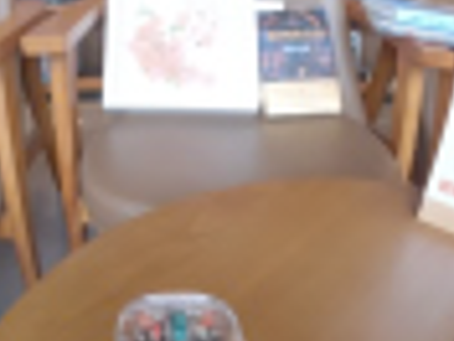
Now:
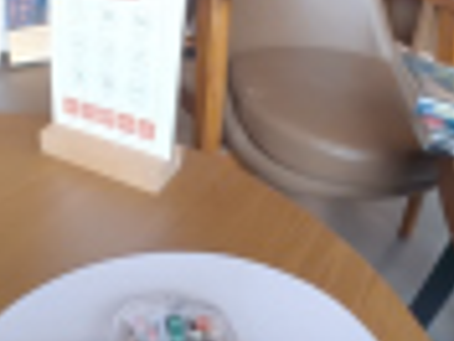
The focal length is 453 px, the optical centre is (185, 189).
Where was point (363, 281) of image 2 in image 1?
out of view
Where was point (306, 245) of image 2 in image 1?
out of view
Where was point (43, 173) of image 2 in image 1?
[428, 234]
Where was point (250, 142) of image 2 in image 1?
out of view
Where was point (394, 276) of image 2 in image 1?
out of view
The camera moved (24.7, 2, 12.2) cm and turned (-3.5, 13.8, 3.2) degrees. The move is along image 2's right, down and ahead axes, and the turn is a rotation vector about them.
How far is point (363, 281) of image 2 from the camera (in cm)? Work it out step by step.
Match in image 1: out of view, so can't triangulate
Depth by eye ≈ 27.2 cm
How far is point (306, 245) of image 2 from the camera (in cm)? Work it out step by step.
Match in image 1: out of view, so can't triangulate
Depth by eye ≈ 29.6 cm
